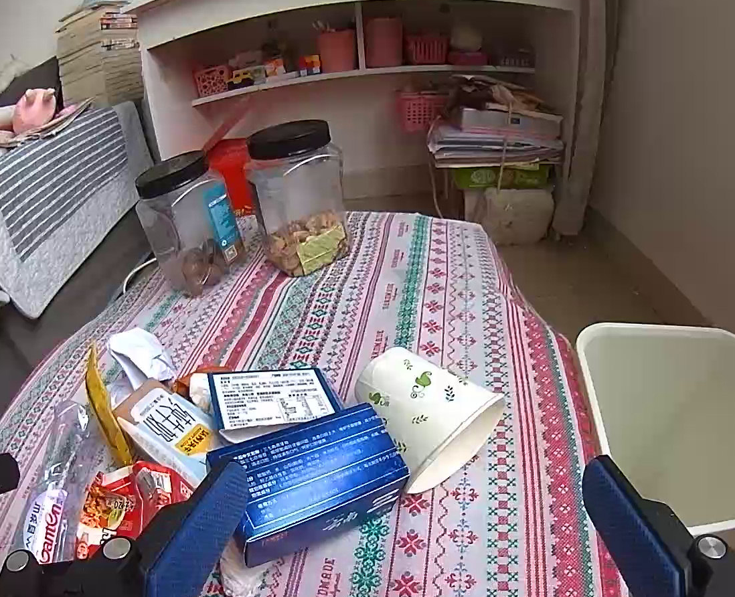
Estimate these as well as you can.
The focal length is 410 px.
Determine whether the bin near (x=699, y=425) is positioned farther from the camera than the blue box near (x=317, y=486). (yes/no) Yes.
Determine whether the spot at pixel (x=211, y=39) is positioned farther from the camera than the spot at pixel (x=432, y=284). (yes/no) Yes.
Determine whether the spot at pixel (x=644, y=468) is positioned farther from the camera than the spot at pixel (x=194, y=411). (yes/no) Yes.
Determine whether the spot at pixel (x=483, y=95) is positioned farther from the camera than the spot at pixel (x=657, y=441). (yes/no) Yes.
